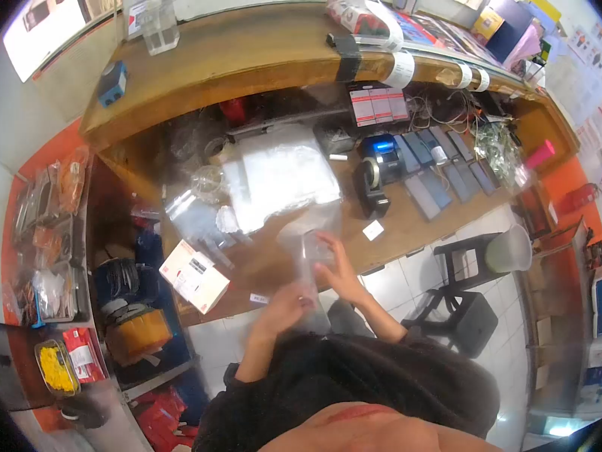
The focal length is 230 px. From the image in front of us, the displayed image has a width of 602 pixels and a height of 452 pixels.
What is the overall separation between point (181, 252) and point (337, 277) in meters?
0.40

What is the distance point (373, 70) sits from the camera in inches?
15.30

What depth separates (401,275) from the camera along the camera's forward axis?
1515 millimetres

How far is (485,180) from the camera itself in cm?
78.0

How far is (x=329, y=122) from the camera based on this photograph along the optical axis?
0.74m

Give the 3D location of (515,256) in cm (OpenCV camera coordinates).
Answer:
(126.4, 19.3, 91.7)

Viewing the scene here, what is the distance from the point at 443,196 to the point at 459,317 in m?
0.66

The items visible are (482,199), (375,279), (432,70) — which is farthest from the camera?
(375,279)

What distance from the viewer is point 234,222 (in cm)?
63.9

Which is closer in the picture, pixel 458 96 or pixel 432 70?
pixel 432 70

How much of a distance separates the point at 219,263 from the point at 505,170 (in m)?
1.32

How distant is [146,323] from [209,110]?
1193 millimetres

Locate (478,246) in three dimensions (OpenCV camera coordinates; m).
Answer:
(1.038, 0.127, 1.067)

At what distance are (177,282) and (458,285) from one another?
1.58 m

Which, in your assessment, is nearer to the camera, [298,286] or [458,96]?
[298,286]

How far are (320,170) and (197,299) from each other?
1.605 feet

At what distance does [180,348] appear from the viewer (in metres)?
1.11

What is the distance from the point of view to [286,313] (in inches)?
16.09

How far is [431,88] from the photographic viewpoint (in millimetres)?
773

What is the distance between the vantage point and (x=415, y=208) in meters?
0.71

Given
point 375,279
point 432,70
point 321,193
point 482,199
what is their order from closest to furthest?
point 432,70 → point 321,193 → point 482,199 → point 375,279

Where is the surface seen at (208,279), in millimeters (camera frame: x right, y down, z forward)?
(-228, 132, 527)

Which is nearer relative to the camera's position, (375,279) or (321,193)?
(321,193)
